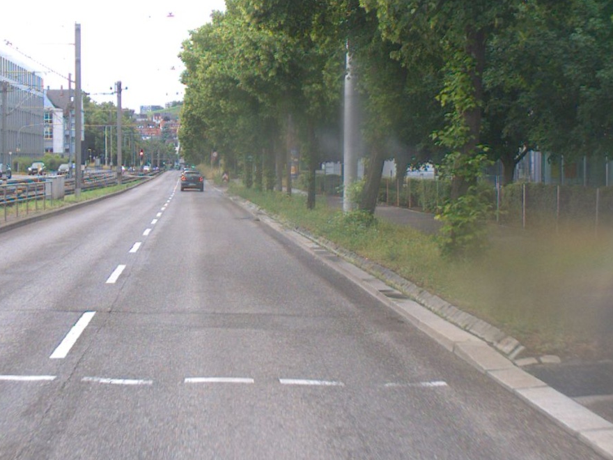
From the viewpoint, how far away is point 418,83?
100 ft

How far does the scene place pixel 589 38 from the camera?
24163 mm

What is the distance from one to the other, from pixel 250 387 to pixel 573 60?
64.3 feet

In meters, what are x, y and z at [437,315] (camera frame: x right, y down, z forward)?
(1.34, 0.83, 11.81)

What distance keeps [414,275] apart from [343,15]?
16.3 meters

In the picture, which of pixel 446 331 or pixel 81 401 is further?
pixel 446 331

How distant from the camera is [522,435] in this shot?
6.75 meters

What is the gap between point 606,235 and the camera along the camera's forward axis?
2469 cm

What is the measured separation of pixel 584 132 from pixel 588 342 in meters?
17.0

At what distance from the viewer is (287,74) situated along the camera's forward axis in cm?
3582

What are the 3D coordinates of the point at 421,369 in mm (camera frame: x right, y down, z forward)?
(894, 1039, 9013)

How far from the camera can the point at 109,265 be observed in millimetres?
17756

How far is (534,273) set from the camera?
15.8m

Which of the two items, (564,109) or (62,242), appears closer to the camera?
(62,242)

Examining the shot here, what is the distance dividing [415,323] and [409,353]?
1.94 meters

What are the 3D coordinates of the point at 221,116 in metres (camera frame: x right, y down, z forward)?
(-4.88, -6.24, 64.64)

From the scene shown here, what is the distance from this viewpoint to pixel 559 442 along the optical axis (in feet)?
21.8

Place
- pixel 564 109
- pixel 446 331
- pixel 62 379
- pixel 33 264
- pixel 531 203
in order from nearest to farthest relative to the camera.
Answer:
pixel 62 379 < pixel 446 331 < pixel 33 264 < pixel 564 109 < pixel 531 203

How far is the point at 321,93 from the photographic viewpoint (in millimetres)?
35127

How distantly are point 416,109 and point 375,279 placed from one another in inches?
898

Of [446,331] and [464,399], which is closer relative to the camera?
[464,399]

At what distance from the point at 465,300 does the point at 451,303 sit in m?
0.14

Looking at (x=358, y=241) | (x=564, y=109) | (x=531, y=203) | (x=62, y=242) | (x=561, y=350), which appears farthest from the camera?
(x=531, y=203)
